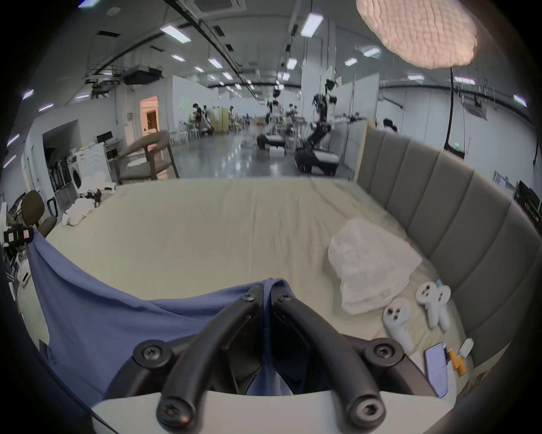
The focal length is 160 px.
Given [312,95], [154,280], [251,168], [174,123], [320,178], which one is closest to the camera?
[154,280]

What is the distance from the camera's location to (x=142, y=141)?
1.28m

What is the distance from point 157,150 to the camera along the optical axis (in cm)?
108.2

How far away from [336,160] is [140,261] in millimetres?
2587

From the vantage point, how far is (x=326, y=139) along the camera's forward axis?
374.9 centimetres

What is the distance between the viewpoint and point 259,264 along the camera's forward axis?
39.2cm

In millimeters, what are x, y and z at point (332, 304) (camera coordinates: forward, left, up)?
(305, -136, -191)

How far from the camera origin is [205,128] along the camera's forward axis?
5.85m

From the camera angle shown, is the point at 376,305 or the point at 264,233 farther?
the point at 264,233

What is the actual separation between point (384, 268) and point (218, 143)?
207.52 inches

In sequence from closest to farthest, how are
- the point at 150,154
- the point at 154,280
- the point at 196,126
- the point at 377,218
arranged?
1. the point at 154,280
2. the point at 377,218
3. the point at 150,154
4. the point at 196,126

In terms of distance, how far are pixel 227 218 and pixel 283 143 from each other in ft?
11.49

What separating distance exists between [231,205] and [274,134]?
386.2 cm

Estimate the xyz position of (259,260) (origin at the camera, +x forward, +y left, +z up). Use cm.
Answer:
(40.4, 3.1, -11.2)

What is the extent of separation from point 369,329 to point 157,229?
67.6 centimetres

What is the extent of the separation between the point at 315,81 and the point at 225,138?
3.79 m

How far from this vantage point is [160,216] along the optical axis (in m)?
0.53

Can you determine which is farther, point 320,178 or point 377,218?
point 320,178

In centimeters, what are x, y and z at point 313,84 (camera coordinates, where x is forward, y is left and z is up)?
(407.7, -141.9, 448.6)

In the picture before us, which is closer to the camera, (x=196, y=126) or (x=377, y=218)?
(x=377, y=218)

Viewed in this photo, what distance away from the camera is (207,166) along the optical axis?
277.1 cm

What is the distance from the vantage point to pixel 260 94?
5606 mm

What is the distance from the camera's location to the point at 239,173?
94.31 inches
